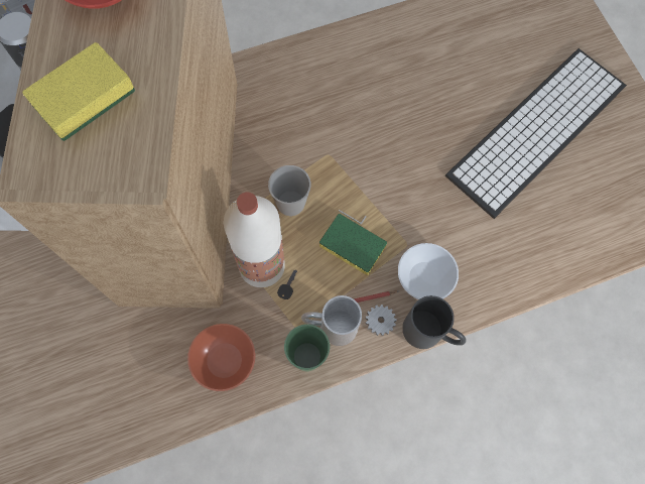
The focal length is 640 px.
camera depth of the bowl seen at (x=221, y=357) (metres)	1.16
the spot at pixel (x=494, y=183) observed depth (metres)	1.27
foreground pick, the spot at pixel (x=14, y=8) vs the cup seen at (x=306, y=347)	spot at pixel (x=14, y=8)
spatial distance the keyboard seen at (x=535, y=132) to the key seen at (x=286, y=287) (metres)	0.60
